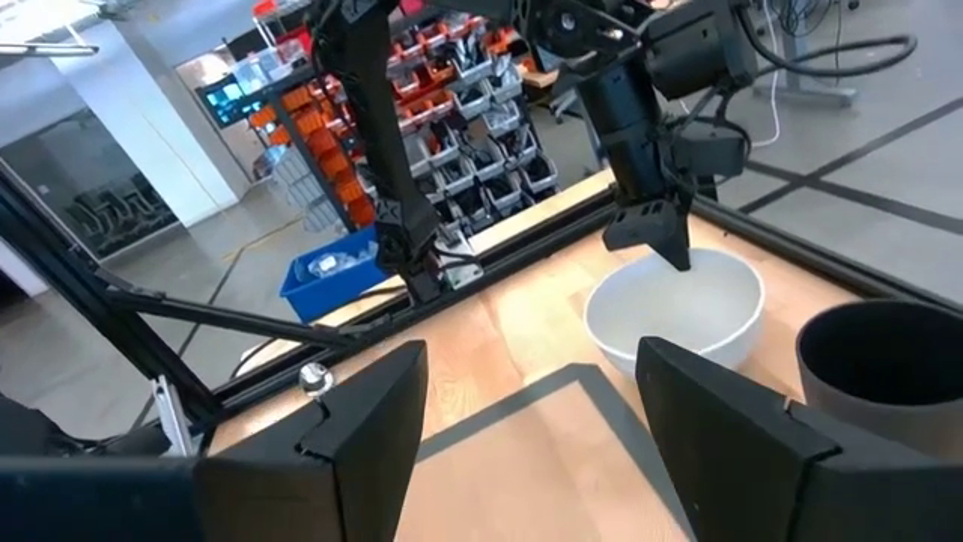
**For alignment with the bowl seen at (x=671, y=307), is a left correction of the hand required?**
No

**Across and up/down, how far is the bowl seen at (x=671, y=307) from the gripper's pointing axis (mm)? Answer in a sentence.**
You'd move 170 mm to the right and 140 mm down.

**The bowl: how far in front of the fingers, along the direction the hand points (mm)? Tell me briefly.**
The bowl: 333 mm.

